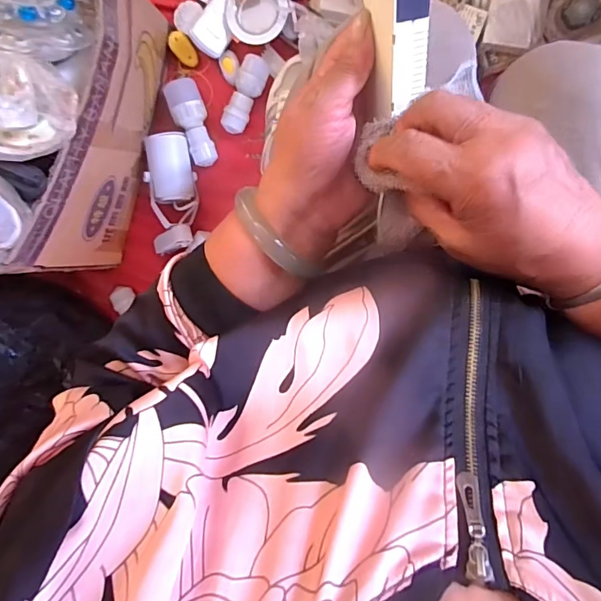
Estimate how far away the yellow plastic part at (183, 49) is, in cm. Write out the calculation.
Edge pixels: (170, 32), (195, 68)
Physical size ≈ 7.5 cm
Size in pixels = √((195 − 170)² + (68 − 32)²) = 44 px
Focal length ≈ 470 px
Depth = focal length × physical size ÷ size in pixels = 470 × 7.5 ÷ 44 = 80.1 cm
